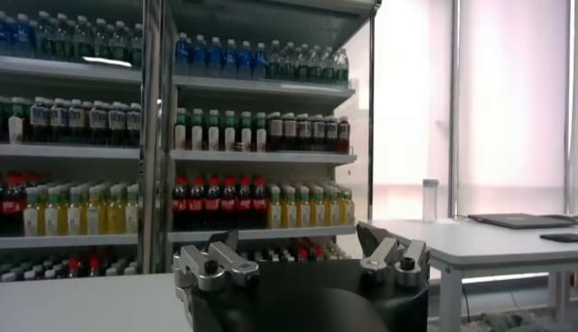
> Estimate how far pixel [65, 215] lies from pixel [430, 161] in the physical scene. Measure in m.
about 2.22 meters
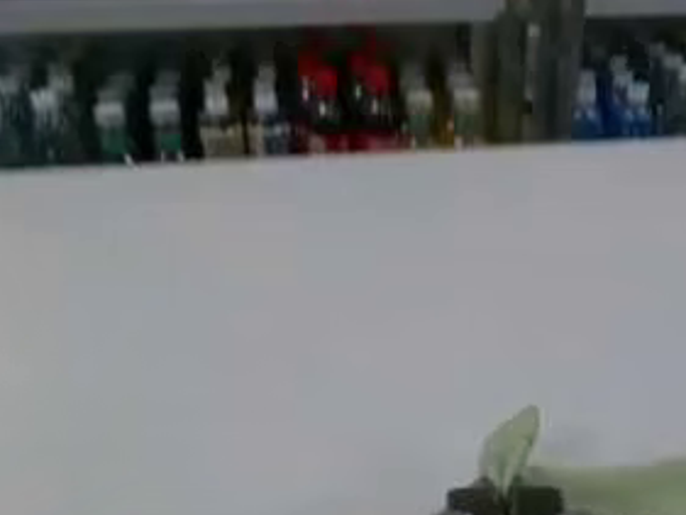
> Estimate how far pixel [303, 272] lies from pixel [64, 40] in the physical scene. Measure in m.
about 1.10 meters
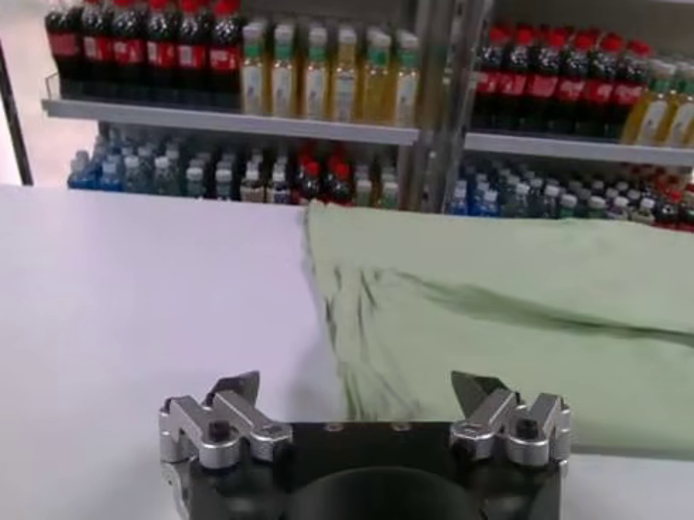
> Estimate how far pixel [91, 79] lies from pixel [604, 305] in the physical scene. Measure in m.
about 1.15 meters
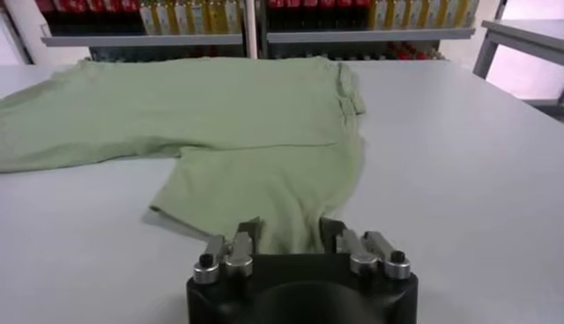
> Estimate how far pixel [153, 204] lies from pixel [119, 229] in the physical scene. Measure in m.
about 0.03 meters
